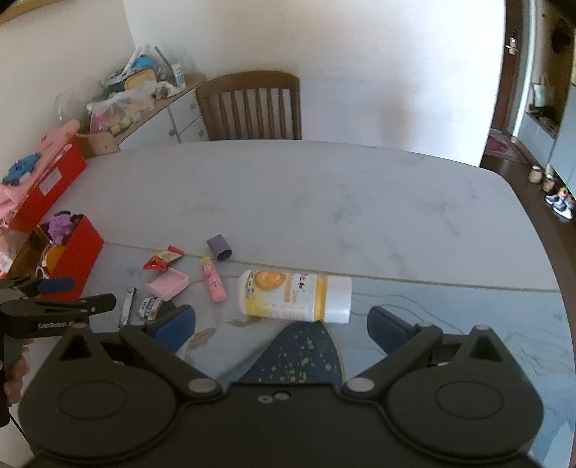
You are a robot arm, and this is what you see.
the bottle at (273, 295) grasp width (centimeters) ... 4.4
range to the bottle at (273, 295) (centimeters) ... 23.7
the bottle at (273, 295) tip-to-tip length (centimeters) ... 10.2
